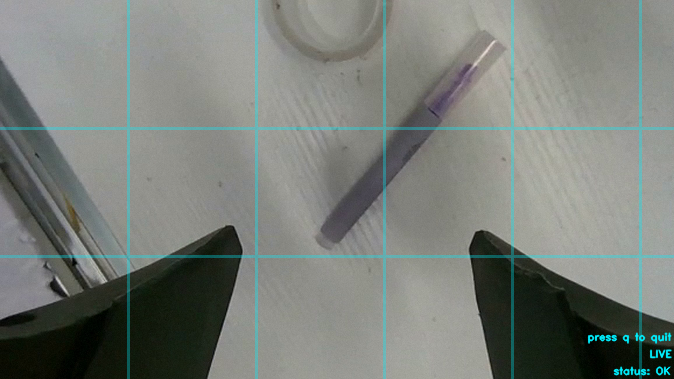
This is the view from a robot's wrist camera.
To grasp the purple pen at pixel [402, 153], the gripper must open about 1.3 cm.
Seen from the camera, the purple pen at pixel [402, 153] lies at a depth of 20.1 cm.
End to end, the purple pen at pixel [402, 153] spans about 12.1 cm.
